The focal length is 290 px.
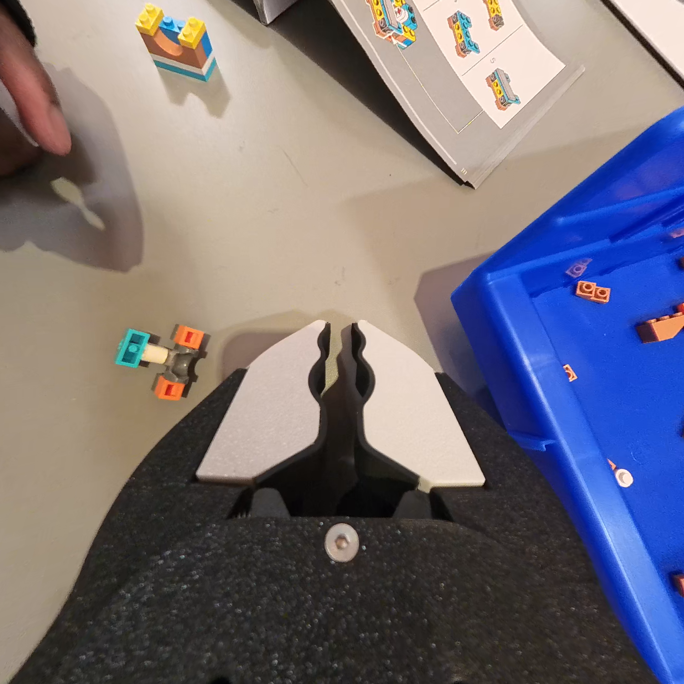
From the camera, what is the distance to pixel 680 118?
5.5 cm

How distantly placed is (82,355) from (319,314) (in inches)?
4.55

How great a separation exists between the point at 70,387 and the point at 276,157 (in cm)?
15.9

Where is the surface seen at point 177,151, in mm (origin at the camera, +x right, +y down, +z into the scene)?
(-93, -108, 162)

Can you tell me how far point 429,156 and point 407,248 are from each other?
63 mm

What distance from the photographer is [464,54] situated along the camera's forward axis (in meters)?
0.173

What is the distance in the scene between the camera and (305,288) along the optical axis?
152 mm

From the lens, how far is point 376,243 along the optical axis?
159mm

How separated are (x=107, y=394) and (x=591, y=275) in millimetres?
253

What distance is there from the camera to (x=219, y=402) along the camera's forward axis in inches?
3.24

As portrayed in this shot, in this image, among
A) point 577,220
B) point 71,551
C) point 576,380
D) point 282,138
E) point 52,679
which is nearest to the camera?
point 52,679

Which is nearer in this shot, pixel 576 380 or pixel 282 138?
pixel 576 380

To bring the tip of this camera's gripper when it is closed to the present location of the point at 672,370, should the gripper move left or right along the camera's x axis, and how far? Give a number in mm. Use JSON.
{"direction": "right", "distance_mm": 175}

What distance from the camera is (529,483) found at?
64 mm

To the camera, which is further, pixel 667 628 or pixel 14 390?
pixel 14 390

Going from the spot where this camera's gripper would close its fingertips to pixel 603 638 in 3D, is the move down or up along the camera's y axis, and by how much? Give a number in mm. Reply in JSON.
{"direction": "down", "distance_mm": 53}

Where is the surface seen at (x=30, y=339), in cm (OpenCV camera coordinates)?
(-15.0, -0.1, 13.8)

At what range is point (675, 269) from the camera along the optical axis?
16.3 centimetres

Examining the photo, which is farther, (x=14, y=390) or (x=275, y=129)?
(x=275, y=129)

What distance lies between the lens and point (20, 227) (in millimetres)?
150

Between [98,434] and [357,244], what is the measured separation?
15.6cm

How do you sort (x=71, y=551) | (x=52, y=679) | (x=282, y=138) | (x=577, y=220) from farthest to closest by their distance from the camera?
(x=282, y=138)
(x=71, y=551)
(x=577, y=220)
(x=52, y=679)

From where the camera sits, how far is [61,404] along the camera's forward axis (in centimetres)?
13.3

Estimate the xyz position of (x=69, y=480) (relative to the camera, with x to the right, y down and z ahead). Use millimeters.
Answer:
(-121, 61, 127)

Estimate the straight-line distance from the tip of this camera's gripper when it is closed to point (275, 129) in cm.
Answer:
12.6

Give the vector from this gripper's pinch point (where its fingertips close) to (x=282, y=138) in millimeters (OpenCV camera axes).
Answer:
(-35, -111, 24)

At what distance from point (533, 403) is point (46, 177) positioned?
257 millimetres
